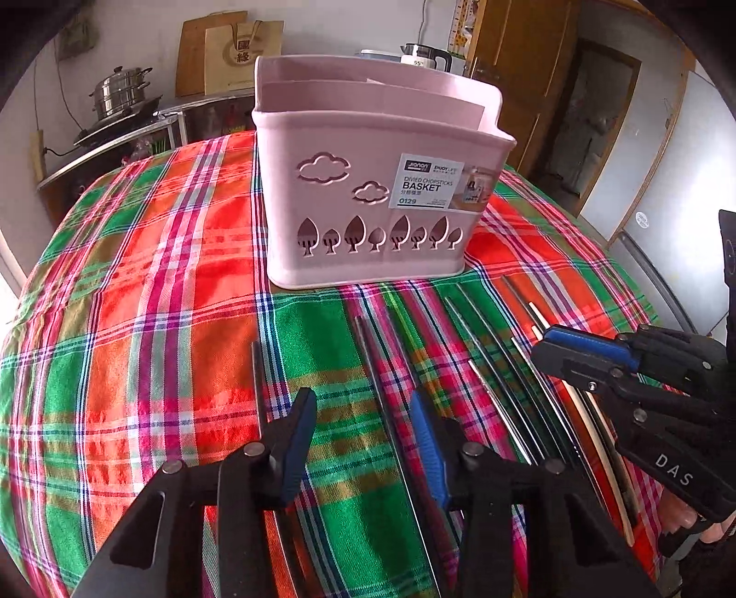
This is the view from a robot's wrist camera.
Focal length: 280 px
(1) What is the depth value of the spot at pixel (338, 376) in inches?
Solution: The spot at pixel (338, 376) sits about 5.7 inches away.
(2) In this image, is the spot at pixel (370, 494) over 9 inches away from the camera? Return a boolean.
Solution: False
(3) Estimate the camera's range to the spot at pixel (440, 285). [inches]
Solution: Looks like 7.7 inches.
